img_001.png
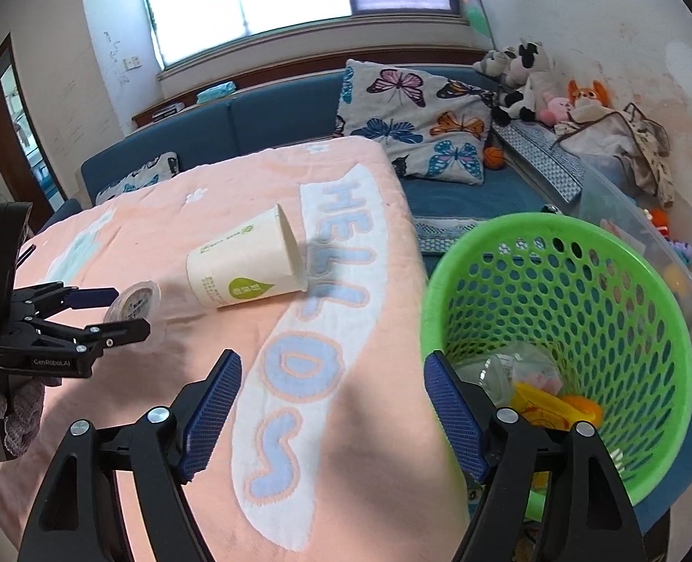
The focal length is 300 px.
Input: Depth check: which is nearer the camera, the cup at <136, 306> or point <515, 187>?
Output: cup at <136, 306>
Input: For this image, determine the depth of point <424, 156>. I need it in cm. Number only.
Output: 91.7
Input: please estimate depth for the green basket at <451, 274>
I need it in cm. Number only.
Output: 21.4
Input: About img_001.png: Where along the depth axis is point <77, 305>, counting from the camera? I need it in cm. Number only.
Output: 18.9
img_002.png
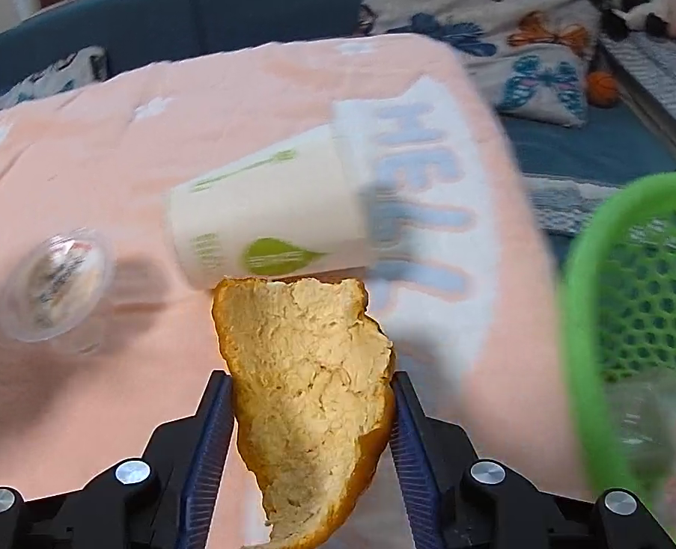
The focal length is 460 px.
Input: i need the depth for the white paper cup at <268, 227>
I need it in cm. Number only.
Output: 18.7
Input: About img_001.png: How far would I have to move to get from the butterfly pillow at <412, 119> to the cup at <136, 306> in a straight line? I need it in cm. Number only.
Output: 102.4
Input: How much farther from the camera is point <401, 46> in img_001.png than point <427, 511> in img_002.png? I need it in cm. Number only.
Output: 117.7
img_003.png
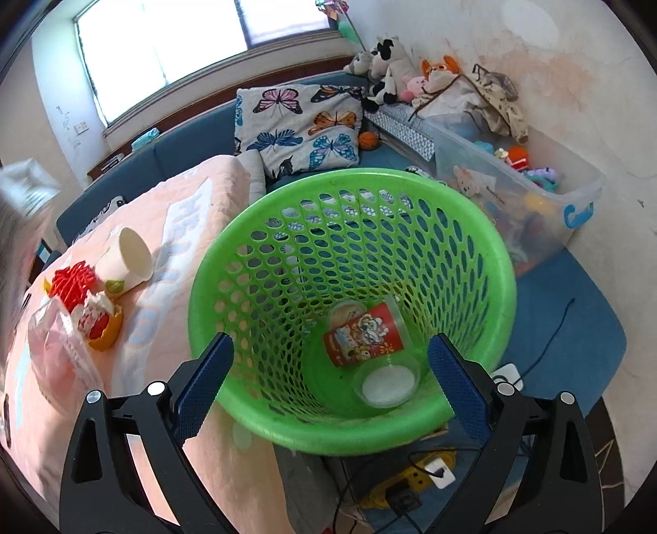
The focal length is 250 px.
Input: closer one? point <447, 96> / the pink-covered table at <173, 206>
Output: pink-covered table at <173, 206>
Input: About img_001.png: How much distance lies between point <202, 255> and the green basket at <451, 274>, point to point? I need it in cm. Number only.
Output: 18.8
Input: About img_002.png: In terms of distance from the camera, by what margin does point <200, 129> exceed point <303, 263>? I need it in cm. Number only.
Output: 15.3
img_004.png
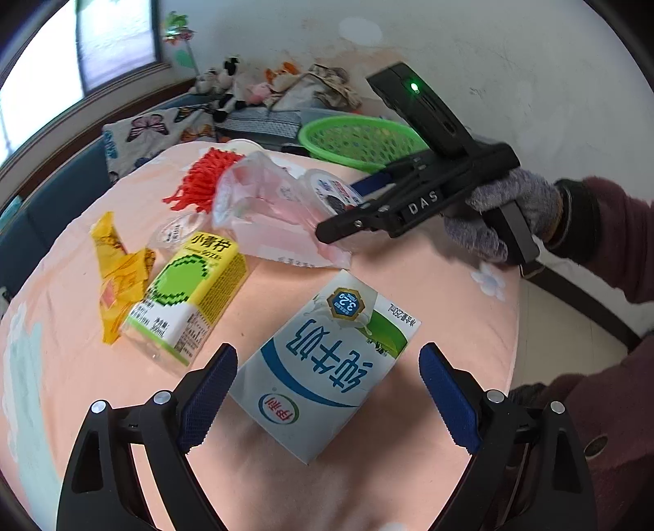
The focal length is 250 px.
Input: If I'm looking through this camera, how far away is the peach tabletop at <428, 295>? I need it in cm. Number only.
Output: 20.6
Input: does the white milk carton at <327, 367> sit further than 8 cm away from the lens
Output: Yep.
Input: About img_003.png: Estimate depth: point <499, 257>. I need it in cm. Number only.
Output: 16.2
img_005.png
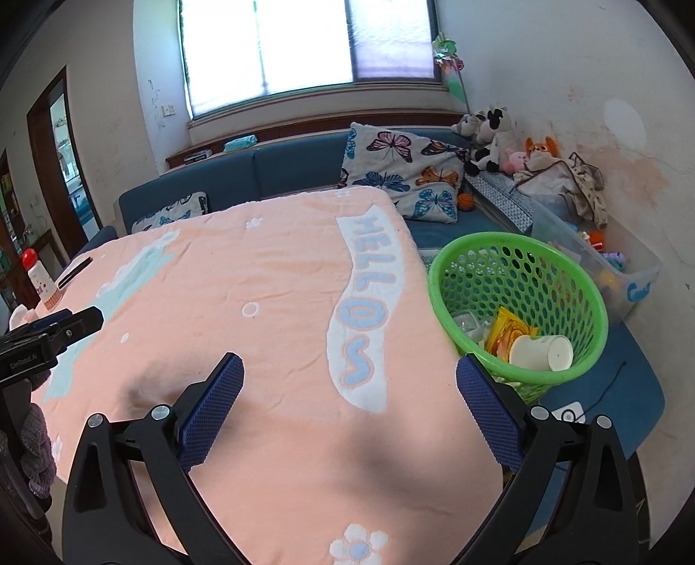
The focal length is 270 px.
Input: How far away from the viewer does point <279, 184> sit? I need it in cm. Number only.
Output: 128.3
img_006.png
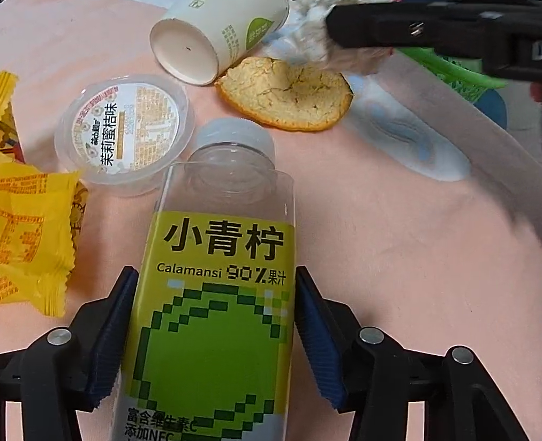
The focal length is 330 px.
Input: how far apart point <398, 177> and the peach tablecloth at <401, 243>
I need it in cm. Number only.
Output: 4.4
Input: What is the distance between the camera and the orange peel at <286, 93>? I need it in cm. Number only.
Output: 19.8
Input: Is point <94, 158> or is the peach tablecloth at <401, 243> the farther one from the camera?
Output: peach tablecloth at <401, 243>
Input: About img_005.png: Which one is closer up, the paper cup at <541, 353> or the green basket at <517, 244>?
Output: paper cup
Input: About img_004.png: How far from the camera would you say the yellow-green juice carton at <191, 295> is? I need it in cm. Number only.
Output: 15.2
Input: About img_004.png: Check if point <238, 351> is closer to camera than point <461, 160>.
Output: Nope.
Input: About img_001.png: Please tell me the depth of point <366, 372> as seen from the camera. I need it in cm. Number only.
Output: 18.5
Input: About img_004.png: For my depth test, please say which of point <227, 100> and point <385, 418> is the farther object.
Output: point <227, 100>
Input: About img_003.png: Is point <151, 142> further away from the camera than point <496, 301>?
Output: Yep.
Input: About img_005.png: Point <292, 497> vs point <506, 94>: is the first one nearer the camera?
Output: Yep.
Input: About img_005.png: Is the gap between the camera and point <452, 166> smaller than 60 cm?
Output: Nope.
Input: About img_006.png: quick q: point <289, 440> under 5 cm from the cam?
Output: Nope.
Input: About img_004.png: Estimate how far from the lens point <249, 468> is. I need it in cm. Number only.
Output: 12.1
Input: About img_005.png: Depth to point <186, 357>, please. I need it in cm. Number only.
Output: 27.0
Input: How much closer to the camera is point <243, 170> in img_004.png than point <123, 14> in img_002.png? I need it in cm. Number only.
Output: 89.5
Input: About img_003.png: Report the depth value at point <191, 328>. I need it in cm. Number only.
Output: 17.4
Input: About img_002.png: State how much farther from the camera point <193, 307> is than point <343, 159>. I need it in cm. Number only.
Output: 3.5
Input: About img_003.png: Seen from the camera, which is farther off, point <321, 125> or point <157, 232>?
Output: point <321, 125>
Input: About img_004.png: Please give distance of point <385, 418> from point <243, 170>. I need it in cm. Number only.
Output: 19.6
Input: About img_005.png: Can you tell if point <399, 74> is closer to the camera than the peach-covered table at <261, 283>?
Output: Nope.
